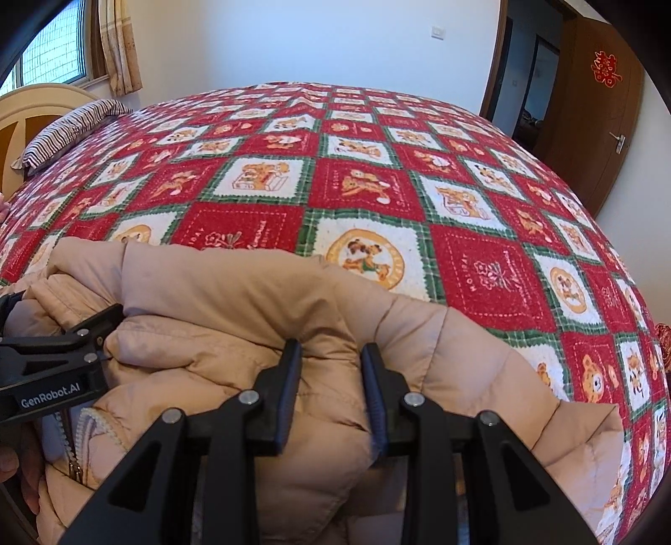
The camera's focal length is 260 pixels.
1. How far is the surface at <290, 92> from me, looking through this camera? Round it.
58 cm
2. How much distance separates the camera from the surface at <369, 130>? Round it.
34 cm
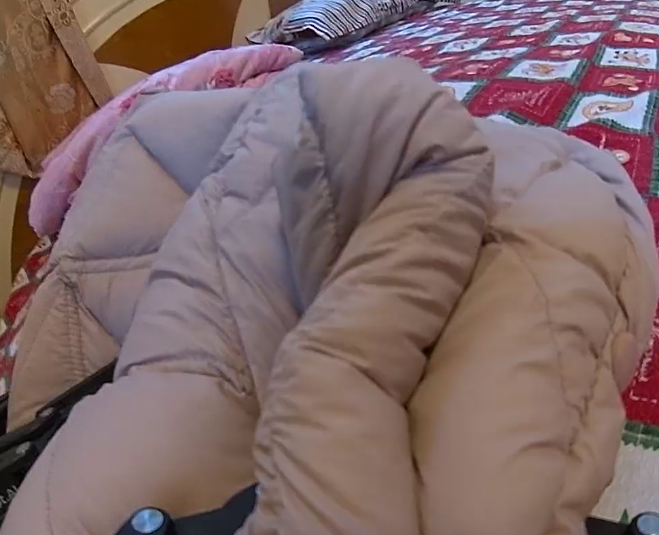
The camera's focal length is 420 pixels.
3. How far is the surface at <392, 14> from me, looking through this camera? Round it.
110 cm
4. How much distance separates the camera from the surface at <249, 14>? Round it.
115 cm
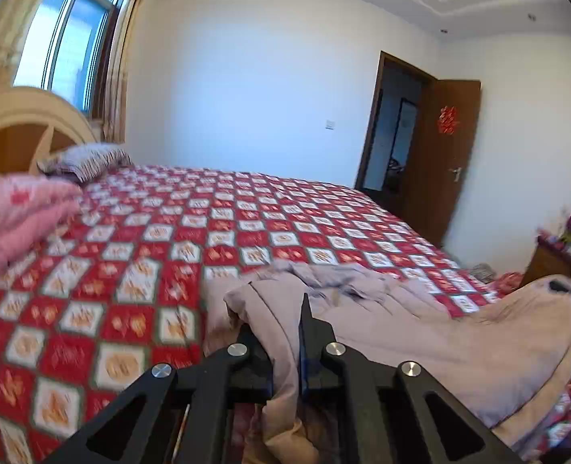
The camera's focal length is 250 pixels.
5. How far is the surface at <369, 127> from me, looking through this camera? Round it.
247 cm
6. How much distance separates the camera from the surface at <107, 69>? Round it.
123 cm
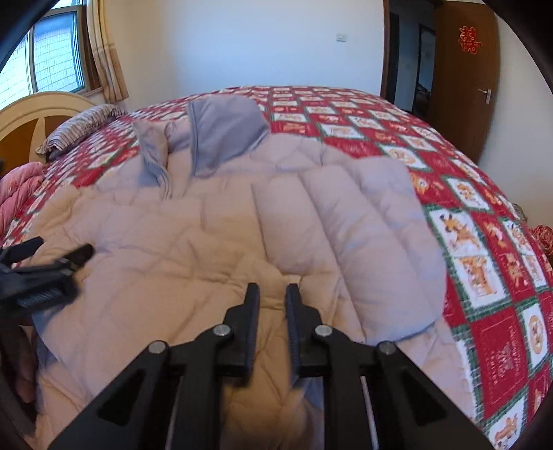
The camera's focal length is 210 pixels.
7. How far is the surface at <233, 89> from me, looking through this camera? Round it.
94 cm
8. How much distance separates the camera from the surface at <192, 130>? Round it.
20 cm
